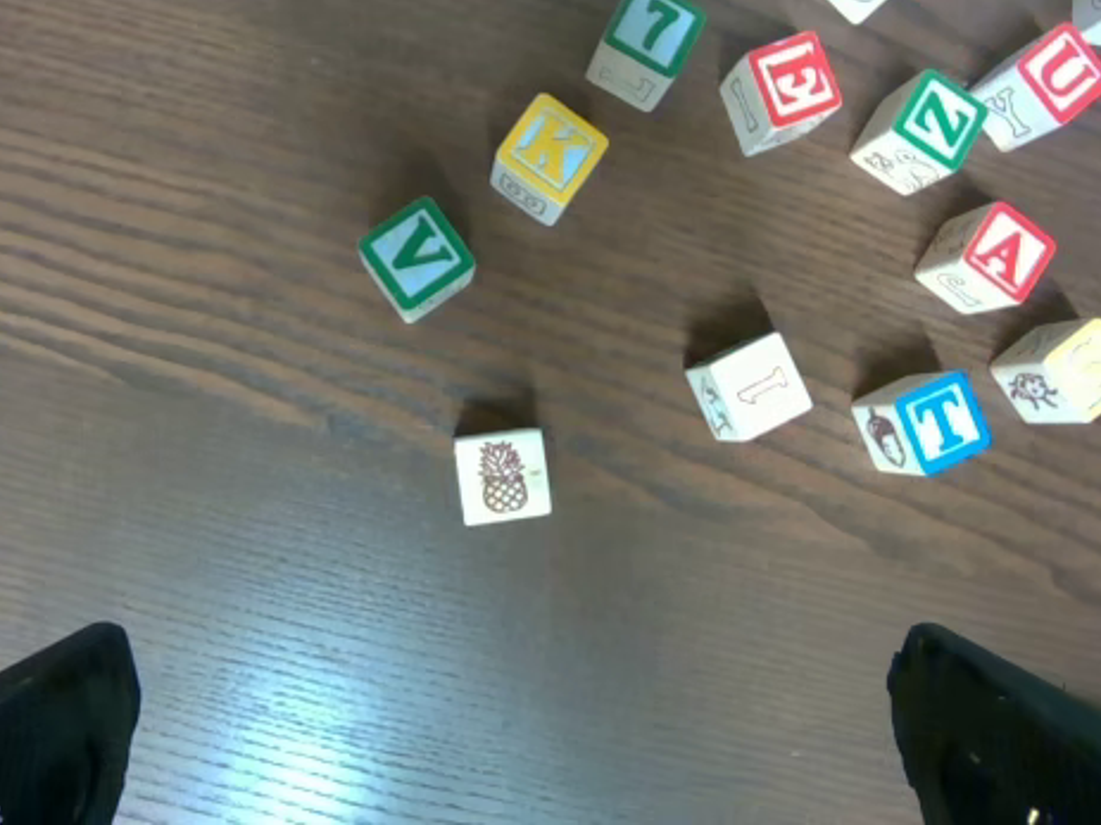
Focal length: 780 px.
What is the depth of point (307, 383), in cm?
28.8
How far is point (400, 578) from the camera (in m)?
0.29
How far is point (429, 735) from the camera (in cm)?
28.8
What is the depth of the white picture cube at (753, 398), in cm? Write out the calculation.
Real span ≈ 3.1 cm
Endpoints: (732, 351), (768, 431)
Span in the image = √((768 − 732)² + (431 − 351)²) = 88 px
Depth = focal length × real span ÷ span in the image = 780 × 3.1 ÷ 88 = 27.5 cm
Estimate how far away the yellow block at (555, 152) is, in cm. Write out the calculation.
Real span ≈ 3.0 cm
Endpoints: (517, 126), (587, 175)
Span in the image = √((587 − 517)² + (175 − 126)²) = 85 px
Depth = focal length × real span ÷ span in the image = 780 × 3.0 ÷ 85 = 27.5 cm
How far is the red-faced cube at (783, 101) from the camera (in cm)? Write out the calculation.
Real span ≈ 3.3 cm
Endpoints: (764, 49), (797, 136)
Span in the image = √((797 − 764)² + (136 − 49)²) = 93 px
Depth = focal length × real span ÷ span in the image = 780 × 3.3 ÷ 93 = 27.7 cm
